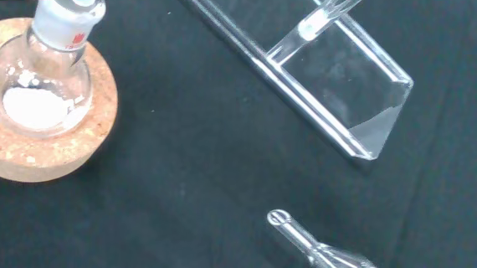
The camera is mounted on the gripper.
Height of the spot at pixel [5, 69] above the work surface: 0.04 meters
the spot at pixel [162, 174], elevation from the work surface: 0.00 meters
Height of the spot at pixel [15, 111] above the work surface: 0.03 meters
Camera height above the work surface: 0.27 meters
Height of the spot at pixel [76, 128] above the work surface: 0.03 meters
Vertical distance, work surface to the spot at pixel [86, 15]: 0.10 meters
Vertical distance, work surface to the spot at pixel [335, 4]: 0.04 meters
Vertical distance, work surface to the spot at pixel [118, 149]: 0.00 meters
